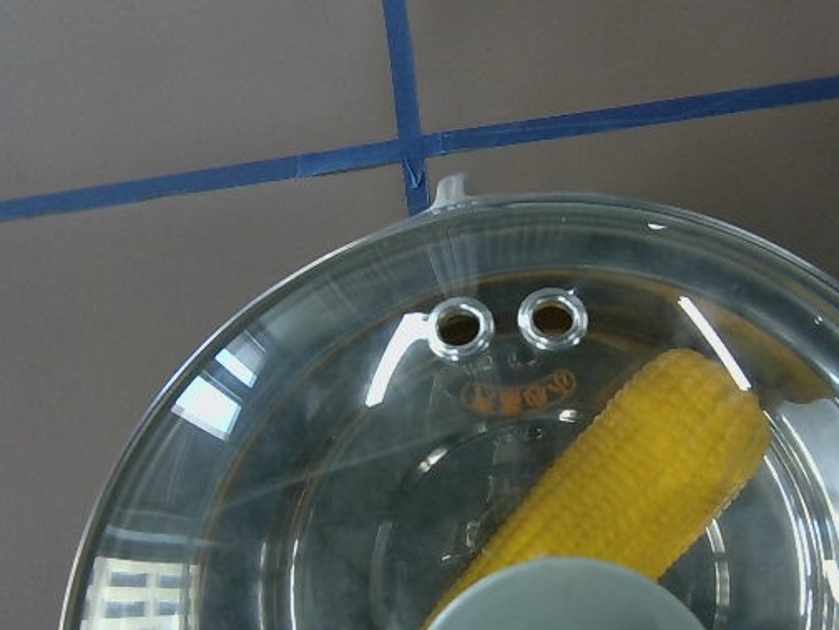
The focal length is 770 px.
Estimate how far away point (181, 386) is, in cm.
20.2
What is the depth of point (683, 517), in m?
0.24
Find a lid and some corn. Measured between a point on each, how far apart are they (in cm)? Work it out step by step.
Lid: pixel (308, 499), depth: about 26.1 cm
Corn: pixel (640, 481), depth: about 23.5 cm
Difference across the image: about 10.9 cm
Depth difference = 26.1 - 23.5 = 2.6 cm
Total distance = sqrt(difference across the image^2 + depth difference^2) = sqrt(10.9^2 + 2.6^2) = 11.2 cm
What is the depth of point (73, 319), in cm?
33.4
